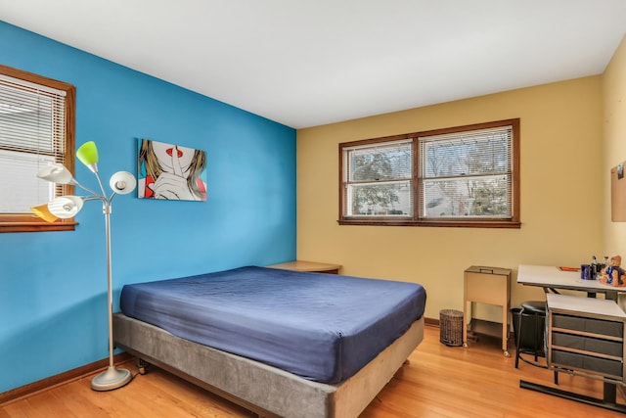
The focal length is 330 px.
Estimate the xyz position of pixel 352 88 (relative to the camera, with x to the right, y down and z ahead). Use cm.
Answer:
(42, -128, 347)

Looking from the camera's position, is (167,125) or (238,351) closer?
(238,351)

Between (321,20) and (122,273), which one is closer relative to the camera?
(321,20)

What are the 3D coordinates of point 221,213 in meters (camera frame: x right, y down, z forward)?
(-1.08, 0.06, 3.86)

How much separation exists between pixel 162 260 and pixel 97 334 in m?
0.80

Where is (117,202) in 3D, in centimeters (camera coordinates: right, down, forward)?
(-173, -6, 289)

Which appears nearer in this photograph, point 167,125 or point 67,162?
point 67,162

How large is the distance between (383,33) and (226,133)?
2.22 metres

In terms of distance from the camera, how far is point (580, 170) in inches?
124

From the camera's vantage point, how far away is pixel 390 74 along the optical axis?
3119mm

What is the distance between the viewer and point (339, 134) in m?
4.66

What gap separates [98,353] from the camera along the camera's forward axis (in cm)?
274

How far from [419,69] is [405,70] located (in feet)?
0.40

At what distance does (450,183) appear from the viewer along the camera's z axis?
12.6ft

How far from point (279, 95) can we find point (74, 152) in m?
2.03

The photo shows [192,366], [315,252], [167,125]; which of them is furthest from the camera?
[315,252]

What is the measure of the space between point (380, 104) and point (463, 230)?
69.3 inches

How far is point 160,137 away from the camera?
3.25 m

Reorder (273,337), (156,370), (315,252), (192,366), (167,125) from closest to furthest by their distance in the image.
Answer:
(273,337), (192,366), (156,370), (167,125), (315,252)

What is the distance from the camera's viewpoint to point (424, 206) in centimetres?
402

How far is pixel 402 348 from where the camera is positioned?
8.07 feet

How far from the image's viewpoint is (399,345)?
7.88ft

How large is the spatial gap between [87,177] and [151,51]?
1.17 m
